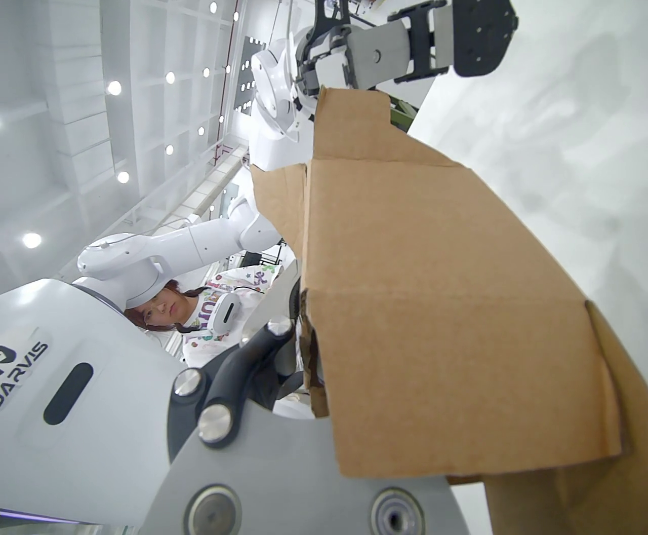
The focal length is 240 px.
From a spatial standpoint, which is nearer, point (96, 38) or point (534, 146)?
point (534, 146)

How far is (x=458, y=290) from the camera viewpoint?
2.42 inches

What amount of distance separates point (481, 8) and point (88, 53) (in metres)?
5.54

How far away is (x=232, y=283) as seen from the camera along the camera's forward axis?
0.97m

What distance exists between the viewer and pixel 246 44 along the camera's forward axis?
5.69 meters

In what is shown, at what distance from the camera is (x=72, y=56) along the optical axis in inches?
122.64

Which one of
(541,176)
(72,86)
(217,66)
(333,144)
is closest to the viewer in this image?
(333,144)

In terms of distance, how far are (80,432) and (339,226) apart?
387 millimetres

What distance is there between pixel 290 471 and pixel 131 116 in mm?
5832

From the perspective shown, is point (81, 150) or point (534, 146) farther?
point (81, 150)

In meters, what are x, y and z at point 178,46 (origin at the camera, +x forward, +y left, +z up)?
(4.537, 2.649, 4.137)

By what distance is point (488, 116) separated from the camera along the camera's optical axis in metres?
0.28

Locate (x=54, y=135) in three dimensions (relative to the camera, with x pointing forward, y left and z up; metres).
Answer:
(3.357, 3.884, 1.801)

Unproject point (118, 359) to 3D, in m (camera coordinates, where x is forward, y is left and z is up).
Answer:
(0.314, 0.262, -0.141)

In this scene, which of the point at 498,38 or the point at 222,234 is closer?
the point at 498,38

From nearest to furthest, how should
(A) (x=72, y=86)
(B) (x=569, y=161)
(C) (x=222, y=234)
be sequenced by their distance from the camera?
(B) (x=569, y=161) → (C) (x=222, y=234) → (A) (x=72, y=86)

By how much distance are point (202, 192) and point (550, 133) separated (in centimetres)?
688.5

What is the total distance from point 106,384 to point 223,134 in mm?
7600

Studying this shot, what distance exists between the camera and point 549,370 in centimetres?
5.2

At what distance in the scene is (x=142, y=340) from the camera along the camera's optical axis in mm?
361

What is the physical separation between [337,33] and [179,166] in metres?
6.84

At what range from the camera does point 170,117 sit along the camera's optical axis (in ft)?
16.62

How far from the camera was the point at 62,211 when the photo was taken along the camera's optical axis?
3.71 meters
